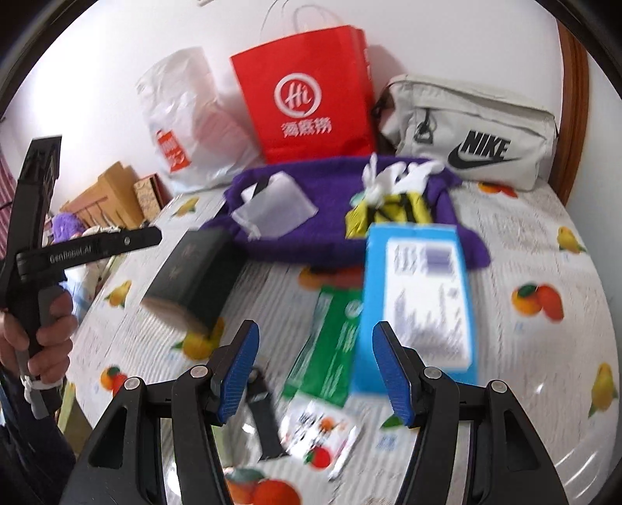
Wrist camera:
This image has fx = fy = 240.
> Kindly provide the distance between the purple towel at (334, 237) and the white glove at (393, 178). In inches, please.
5.4 inches.
> Measure the straight-line distance from the blue tissue box at (420, 307) to the green packet at (331, 345). In inches, please.
3.7 inches.
> Work out how far the blue tissue box at (420, 307) is from the camera's viewpoint. In inches, please.
6.3 inches.
> what depth is the green packet at (331, 345) at
In inches, please.
8.5 inches.
> The dark green box at (194, 272) from the grey Nike bag at (474, 132), distance? In inches, please.
17.6 inches.
> I want to know how far the purple towel at (334, 237) is from the camera. In inches, please.
10.2 inches.
> Give me the range from the camera to the snack sachet at (319, 431). In inches, please.
6.3 inches.
> Find out if the grey Nike bag at (474, 132) is farther than 20 inches from the camera
Reply YES or NO.
NO.
